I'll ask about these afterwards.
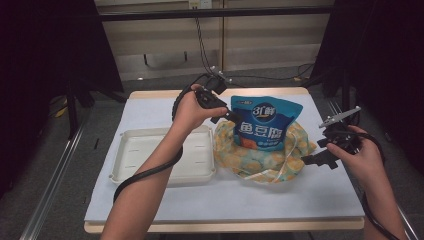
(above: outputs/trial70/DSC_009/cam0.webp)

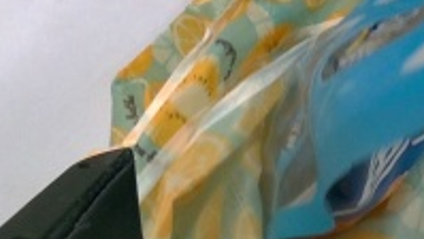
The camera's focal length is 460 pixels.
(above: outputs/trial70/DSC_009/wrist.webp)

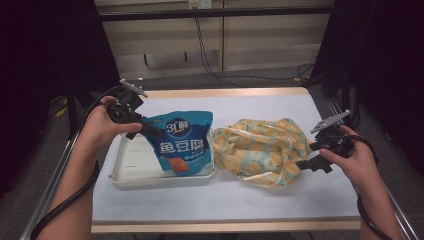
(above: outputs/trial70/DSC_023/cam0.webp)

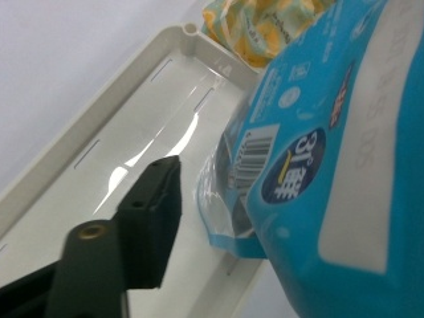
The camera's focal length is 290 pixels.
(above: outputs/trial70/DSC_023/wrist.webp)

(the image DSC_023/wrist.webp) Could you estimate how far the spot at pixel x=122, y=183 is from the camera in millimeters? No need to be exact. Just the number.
279

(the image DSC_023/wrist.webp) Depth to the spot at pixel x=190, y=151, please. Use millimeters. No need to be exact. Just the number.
296

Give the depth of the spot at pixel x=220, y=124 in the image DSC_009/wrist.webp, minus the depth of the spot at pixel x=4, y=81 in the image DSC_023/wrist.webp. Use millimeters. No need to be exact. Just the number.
-107

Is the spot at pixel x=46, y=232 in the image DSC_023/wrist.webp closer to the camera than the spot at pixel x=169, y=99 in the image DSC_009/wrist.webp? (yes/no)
No

